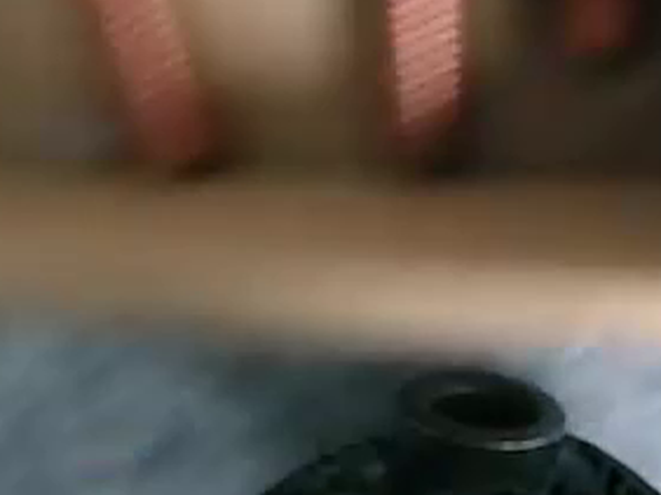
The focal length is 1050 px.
From where the picture was taken, the surface at (200,296) is about 8.1 cm away.
The surface at (528,148) has a depth from the camera of 11.5 cm.
In this photo, of the surface at (116,411) and the surface at (608,163), the one closer to the camera is the surface at (608,163).
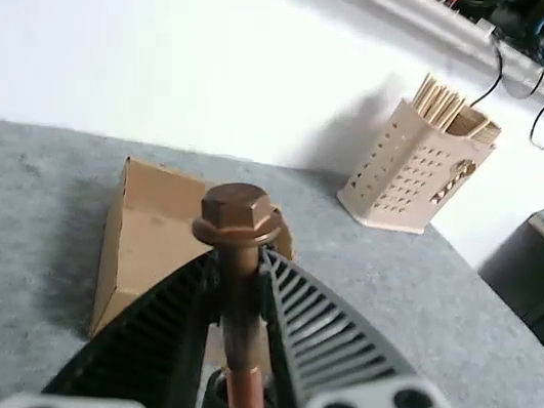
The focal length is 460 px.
From where the picture was taken, the bolt @ (235,217) is about 10.8 cm away.
The surface at (537,4) has a depth from the camera of 67.8 cm.
In this photo, of the surface at (476,370) and the surface at (281,283), the one closer to the camera is the surface at (281,283).
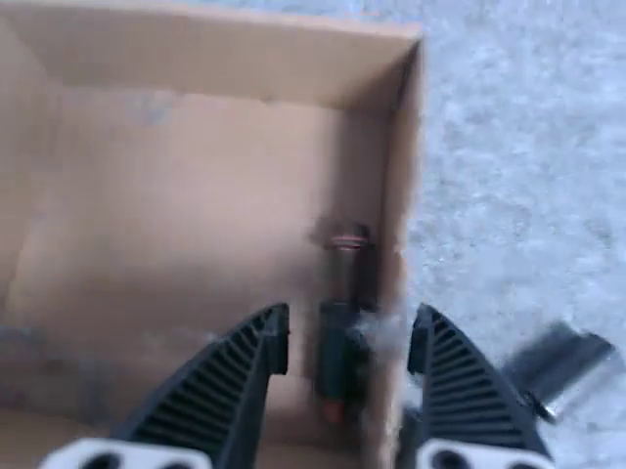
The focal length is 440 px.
From where the picture was taken, the surface at (541,385) is about 16.0 cm away.
The loose black sleeve @ (559,361) has a depth from the camera of 16.6 cm.
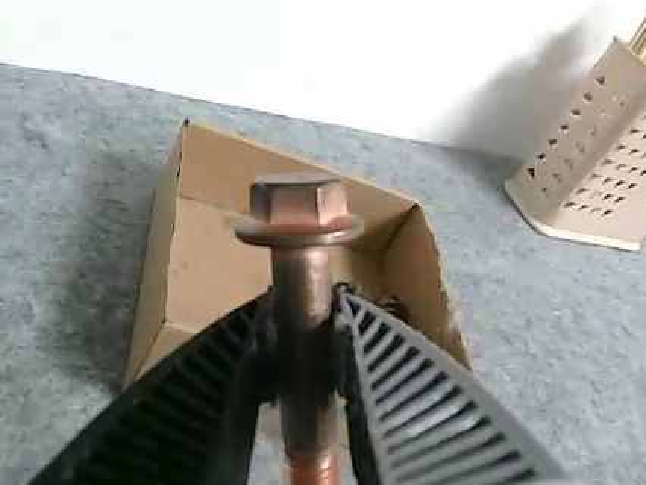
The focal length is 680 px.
From where the picture was taken, the surface at (338,325) is about 11.3 cm away.
The surface at (341,270) has a depth from the camera of 42.1 cm.
